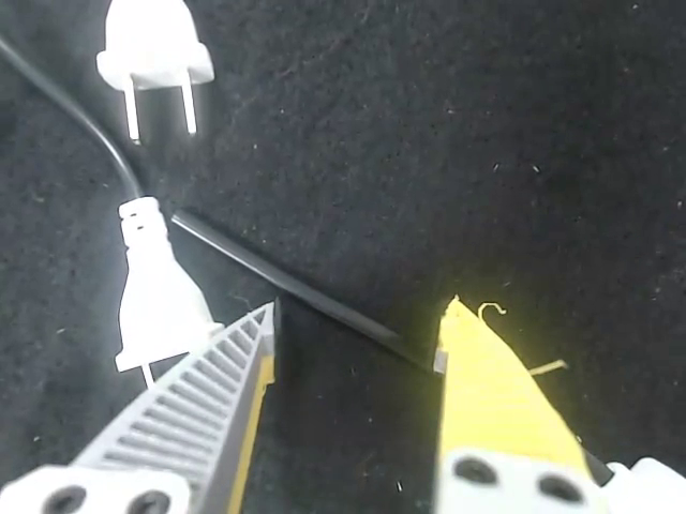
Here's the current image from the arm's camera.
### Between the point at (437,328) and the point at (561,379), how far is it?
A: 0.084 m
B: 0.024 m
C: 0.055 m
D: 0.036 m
D: 0.036 m

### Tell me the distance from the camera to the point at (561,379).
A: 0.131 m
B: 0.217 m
A: 0.131 m

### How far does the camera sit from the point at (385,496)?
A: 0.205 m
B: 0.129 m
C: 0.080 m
B: 0.129 m

